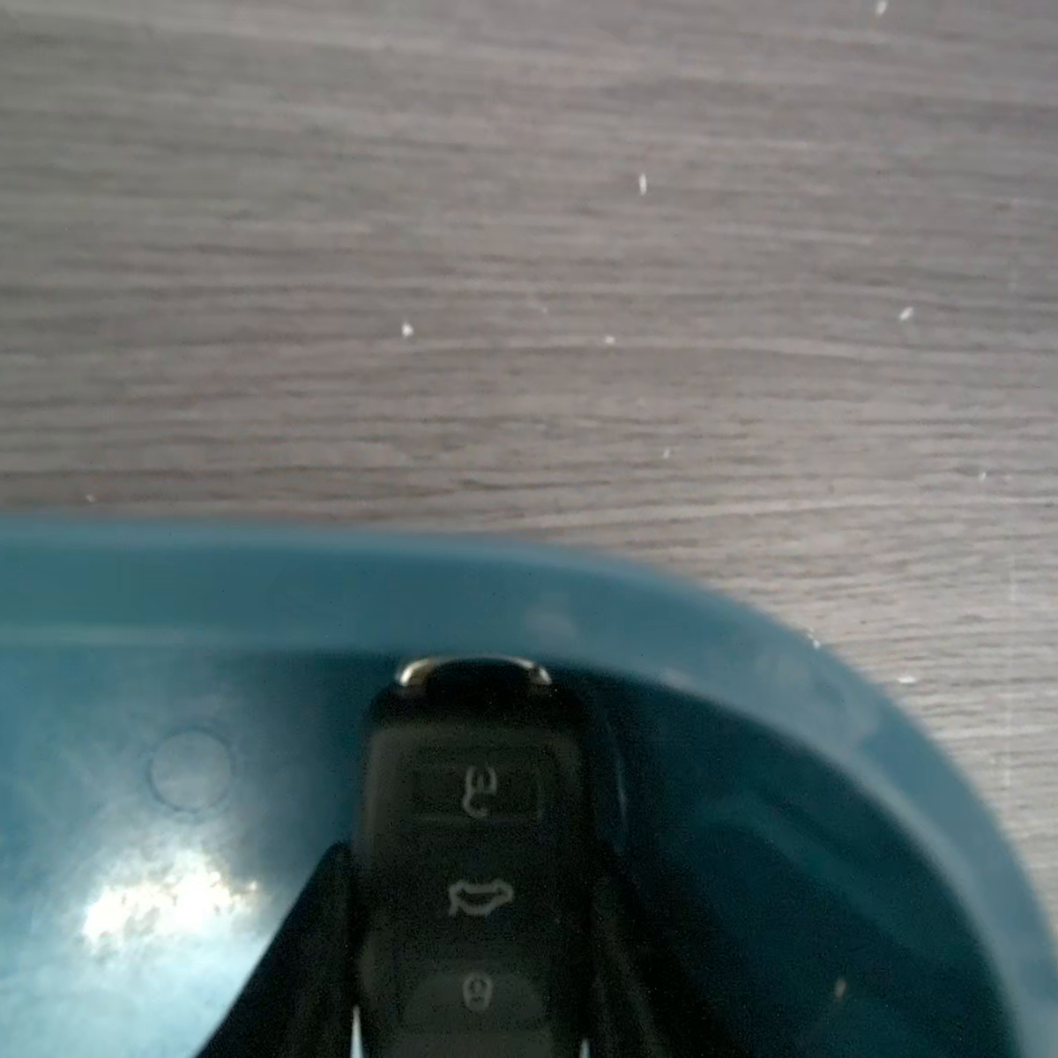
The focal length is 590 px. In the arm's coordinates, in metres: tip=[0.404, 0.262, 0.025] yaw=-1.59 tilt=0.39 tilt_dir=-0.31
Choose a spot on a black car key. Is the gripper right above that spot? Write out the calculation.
Black car key: at (473, 795)
Going straight down, the gripper lands at: (492, 870)
Gap right in the image ≈ -0.004 m
Gap up in the image ≈ 0.020 m
Image right, in the arm's axes = (cos(yaw), sin(yaw)) = (cos(-1.59), sin(-1.59)) = (-0.019, -1.000)
Image up, in the arm's axes = (-sin(yaw), cos(yaw)) = (1.000, -0.019)
Move = gap right × image right + gap up × image up = -0.004 × (-0.019, -1.000) + 0.020 × (1.000, -0.019) = (0.020, 0.004) m
Goal = tip + move = (0.404, 0.262) + (0.020, 0.004) = (0.424, 0.266) m
Length of the move = √(0.020² + 0.004²) = 0.02040 m
Lined up (within 0.02 m)? 0.02040 ≥ 0.02, so no
